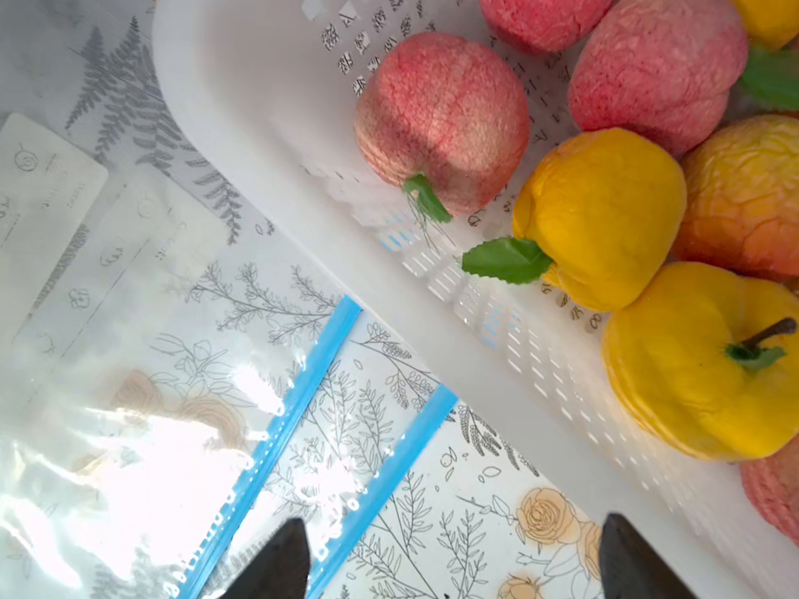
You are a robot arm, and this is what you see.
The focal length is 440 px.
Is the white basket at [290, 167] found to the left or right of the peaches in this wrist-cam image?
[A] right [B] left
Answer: B
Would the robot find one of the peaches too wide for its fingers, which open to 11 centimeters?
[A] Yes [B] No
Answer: B
